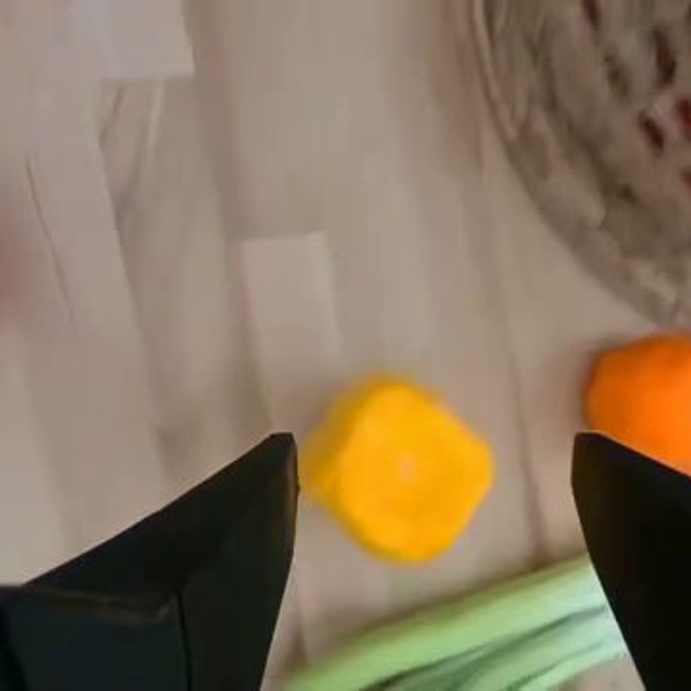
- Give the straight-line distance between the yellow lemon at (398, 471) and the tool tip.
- 13.5 cm.
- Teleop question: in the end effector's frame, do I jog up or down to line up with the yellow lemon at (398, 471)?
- Down.
